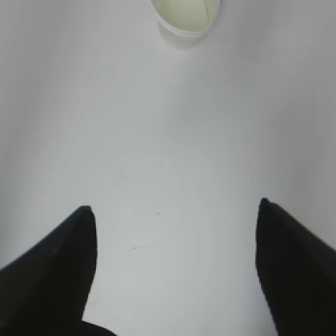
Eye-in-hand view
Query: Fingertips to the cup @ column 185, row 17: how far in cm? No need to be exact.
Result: 33 centimeters
